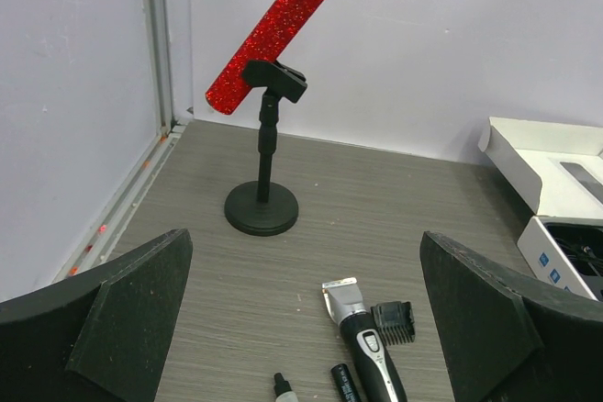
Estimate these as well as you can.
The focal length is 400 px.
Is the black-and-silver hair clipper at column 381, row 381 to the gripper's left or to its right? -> For the black-and-silver hair clipper at column 381, row 381, it's right.
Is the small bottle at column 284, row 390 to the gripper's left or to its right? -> For the small bottle at column 284, row 390, it's left.
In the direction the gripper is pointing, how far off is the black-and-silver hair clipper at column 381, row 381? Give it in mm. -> That'd be 21 mm.
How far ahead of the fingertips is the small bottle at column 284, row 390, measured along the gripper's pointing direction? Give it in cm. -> Approximately 1.5 cm.
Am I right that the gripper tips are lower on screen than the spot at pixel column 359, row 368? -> No.
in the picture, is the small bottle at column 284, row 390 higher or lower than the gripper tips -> In the picture, the small bottle at column 284, row 390 appears lower than the gripper tips.
